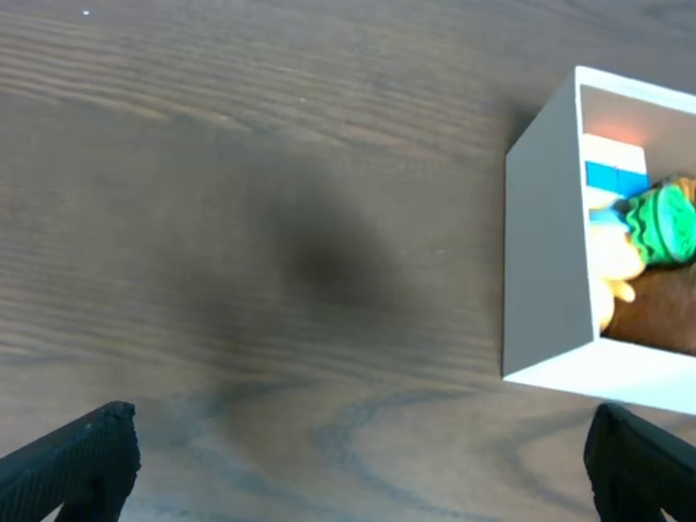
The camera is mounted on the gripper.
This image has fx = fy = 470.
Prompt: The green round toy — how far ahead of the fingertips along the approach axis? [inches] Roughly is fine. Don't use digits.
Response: eight inches

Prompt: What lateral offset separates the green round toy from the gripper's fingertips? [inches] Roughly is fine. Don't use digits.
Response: right eight inches

